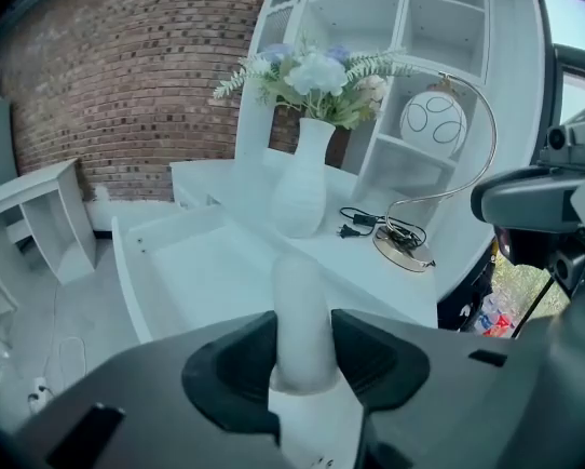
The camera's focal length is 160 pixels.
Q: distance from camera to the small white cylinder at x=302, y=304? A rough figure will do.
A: 4 in
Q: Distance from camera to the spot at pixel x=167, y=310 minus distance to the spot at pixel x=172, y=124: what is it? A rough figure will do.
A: -23 in
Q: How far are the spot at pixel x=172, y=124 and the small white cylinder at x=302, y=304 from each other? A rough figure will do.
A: 53 in
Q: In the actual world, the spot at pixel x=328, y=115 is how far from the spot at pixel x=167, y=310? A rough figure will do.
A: 17 in
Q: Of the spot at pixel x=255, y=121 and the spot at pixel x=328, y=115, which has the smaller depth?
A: The spot at pixel x=328, y=115
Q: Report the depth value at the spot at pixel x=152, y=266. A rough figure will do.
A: 13 in
